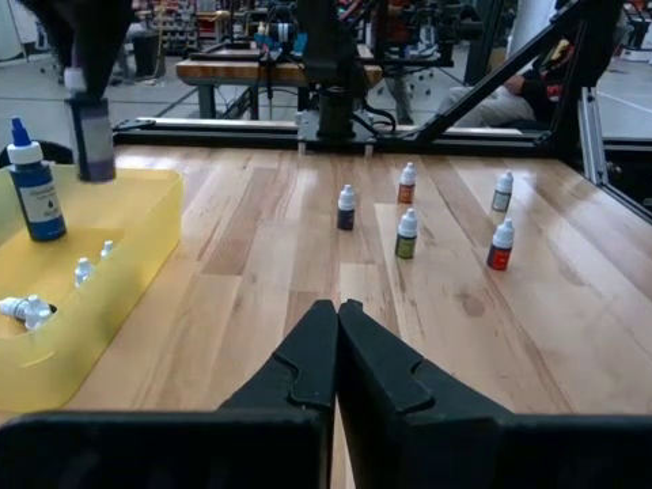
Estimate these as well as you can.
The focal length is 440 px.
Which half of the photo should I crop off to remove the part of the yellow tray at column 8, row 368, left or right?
left
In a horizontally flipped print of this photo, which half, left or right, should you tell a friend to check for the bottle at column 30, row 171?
right
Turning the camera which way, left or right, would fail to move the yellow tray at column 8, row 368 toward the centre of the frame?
right
